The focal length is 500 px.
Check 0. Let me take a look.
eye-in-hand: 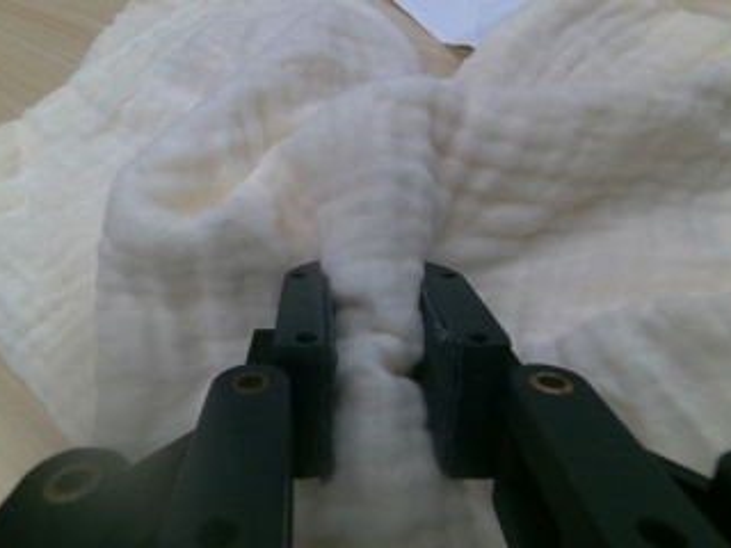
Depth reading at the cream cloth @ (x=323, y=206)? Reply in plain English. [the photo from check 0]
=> Looks like 10cm.
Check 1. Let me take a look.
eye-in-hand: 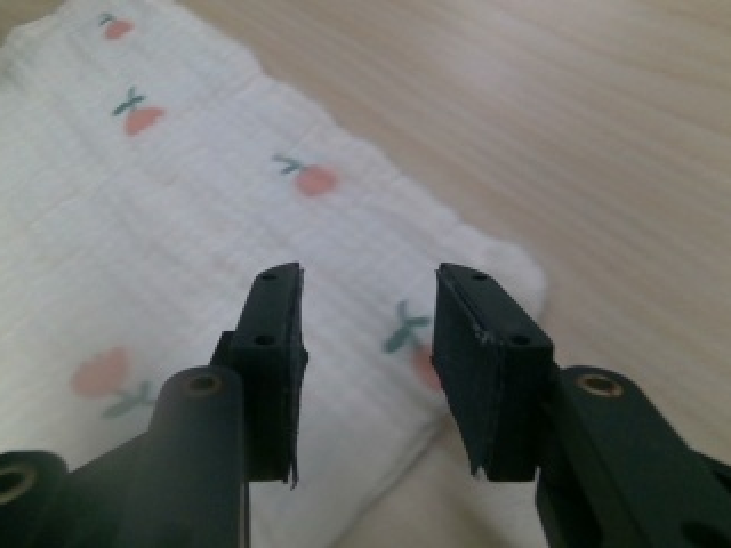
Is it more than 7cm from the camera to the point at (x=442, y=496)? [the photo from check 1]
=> Yes
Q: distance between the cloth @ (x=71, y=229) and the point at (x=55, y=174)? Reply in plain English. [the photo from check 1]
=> Roughly 3cm in a straight line.
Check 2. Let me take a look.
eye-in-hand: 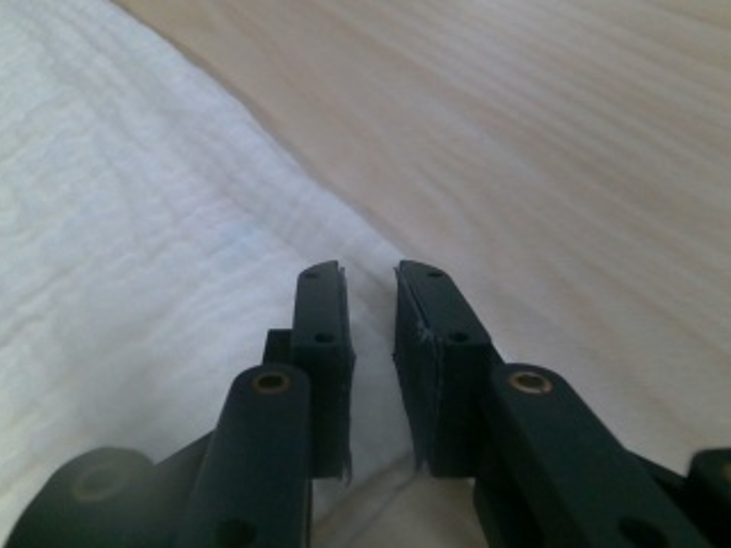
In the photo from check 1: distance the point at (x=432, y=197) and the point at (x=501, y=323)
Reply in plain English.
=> It's about 9cm.
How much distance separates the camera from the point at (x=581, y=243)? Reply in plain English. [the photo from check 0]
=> Depth: 11cm.
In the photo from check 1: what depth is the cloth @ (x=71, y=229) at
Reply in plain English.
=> Its depth is about 17cm.
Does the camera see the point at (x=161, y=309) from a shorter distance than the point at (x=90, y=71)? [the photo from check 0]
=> Yes
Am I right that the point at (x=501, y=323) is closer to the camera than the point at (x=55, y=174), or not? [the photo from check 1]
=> Yes
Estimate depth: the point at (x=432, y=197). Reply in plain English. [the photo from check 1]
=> Depth: 16cm.
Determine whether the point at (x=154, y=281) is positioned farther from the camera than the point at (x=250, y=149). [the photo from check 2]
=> No
